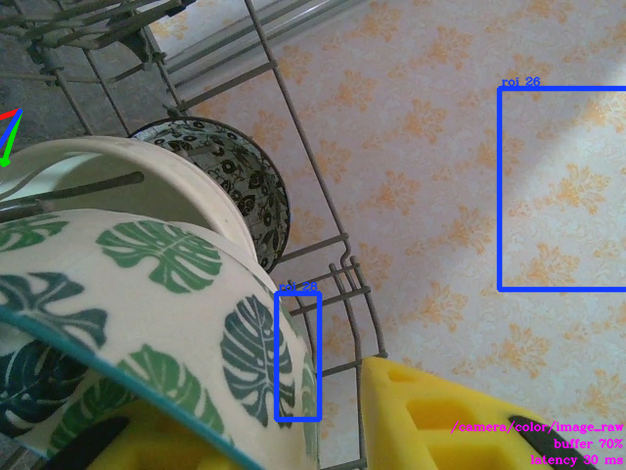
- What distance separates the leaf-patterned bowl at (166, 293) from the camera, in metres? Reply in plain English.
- Somewhere near 0.065 m.
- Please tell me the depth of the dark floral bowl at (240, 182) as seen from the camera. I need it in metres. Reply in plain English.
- Its depth is about 0.258 m.
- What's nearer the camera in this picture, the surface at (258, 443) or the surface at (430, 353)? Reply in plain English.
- The surface at (258, 443), I think.
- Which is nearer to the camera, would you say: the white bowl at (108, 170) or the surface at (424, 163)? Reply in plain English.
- I'd say the white bowl at (108, 170).
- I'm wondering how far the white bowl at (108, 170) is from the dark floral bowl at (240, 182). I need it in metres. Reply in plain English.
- The distance is about 0.125 m.
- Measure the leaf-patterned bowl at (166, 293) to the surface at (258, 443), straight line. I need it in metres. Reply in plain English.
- Roughly 0.028 m.
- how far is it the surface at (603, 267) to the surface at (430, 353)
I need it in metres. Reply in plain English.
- About 0.207 m, straight-line.
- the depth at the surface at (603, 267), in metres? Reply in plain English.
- The depth is 0.407 m.
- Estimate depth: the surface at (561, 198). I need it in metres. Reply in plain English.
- Close to 0.422 m.
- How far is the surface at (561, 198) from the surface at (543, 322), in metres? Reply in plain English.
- Around 0.139 m.
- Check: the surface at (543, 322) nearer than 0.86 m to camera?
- yes
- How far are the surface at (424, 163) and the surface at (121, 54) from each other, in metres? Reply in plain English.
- 0.358 m or so.
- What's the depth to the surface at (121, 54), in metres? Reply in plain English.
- Roughly 0.405 m from the viewpoint.
